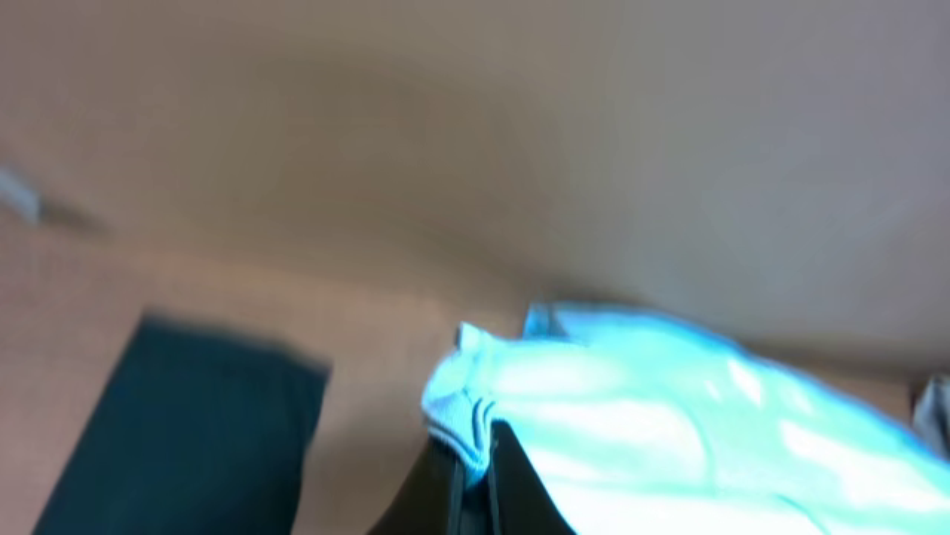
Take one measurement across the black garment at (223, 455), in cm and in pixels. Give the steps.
Physical size ≈ 20.4 cm
Endpoints: (88, 423), (300, 474)
Apparent size = √((300 - 88)² + (474 - 423)²) = 218 px
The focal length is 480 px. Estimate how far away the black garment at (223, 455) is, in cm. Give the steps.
Distance = focal length · physical size / apparent size = 480 · 20.4 / 218 = 44.9 cm
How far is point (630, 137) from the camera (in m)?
0.29
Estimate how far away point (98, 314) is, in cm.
50.8
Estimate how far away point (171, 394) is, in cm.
47.0
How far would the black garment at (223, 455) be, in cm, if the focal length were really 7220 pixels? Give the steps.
Distance = focal length · physical size / apparent size = 7220 · 20.4 / 218 = 675.6 cm
